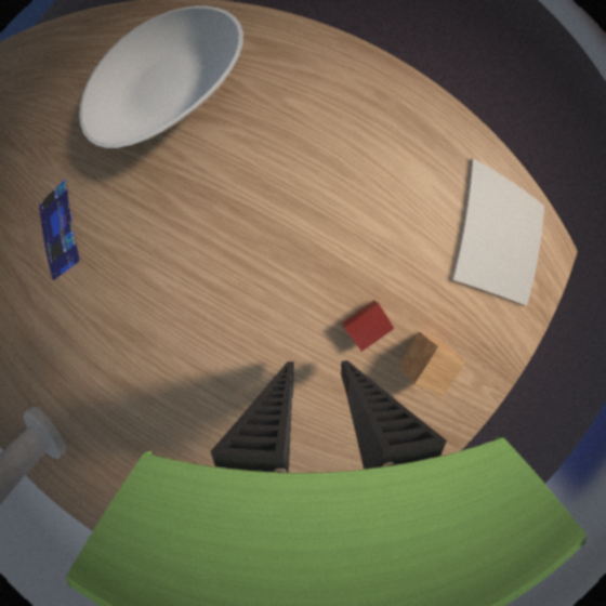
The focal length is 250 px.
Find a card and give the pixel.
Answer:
[58, 231]

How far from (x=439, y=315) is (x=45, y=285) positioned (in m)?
0.373

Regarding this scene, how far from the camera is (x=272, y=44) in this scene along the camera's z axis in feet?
0.406

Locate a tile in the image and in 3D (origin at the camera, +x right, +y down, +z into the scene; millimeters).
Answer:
[499, 236], at (162, -55, 159)

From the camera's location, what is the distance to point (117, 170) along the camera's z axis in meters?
0.144

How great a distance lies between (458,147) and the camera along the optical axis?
14.6 centimetres

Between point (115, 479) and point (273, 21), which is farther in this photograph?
point (115, 479)

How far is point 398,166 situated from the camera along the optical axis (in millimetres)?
151

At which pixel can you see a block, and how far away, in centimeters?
(368, 325), 16.5 centimeters

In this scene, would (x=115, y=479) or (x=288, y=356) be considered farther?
(x=115, y=479)

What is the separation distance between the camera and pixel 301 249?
16.4 cm

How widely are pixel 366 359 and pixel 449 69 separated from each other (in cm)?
158.4

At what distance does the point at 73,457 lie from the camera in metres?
0.222

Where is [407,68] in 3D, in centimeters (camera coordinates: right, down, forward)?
(8.5, -19.1, 12.9)

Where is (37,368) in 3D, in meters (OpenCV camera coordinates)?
(-0.340, 0.084, 0.185)

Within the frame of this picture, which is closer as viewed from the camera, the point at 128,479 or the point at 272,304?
the point at 128,479

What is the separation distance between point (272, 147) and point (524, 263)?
0.232 metres

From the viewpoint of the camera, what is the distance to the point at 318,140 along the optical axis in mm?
146

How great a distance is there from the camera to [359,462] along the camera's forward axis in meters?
0.210

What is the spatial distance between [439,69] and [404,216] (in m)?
1.449

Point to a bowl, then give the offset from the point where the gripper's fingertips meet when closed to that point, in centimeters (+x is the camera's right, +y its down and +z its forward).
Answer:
(160, 76), offset (-12.6, -22.9, -4.2)
